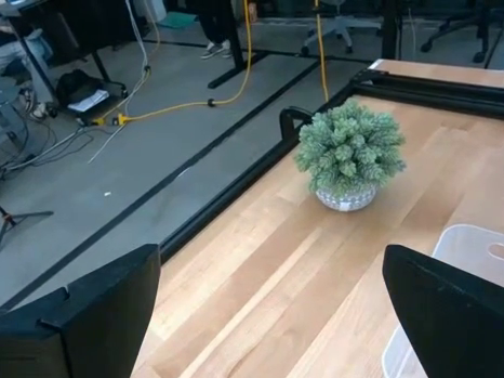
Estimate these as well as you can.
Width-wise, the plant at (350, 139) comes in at 0.14 metres.
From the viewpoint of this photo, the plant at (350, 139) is 0.46 metres away.
